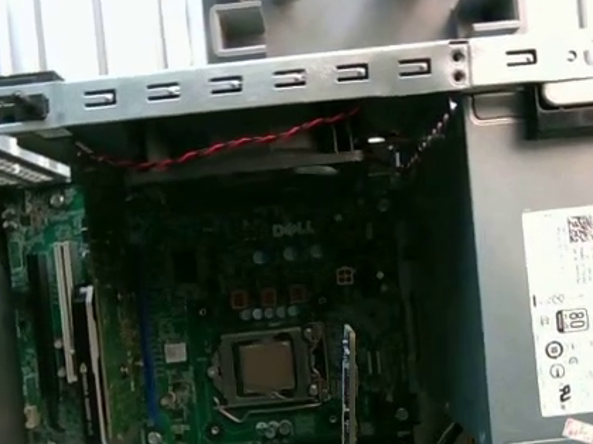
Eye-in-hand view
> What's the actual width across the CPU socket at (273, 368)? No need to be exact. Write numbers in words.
five centimetres
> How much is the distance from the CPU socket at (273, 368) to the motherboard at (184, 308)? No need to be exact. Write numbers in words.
seven centimetres
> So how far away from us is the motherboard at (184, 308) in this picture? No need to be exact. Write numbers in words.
thirty-five centimetres
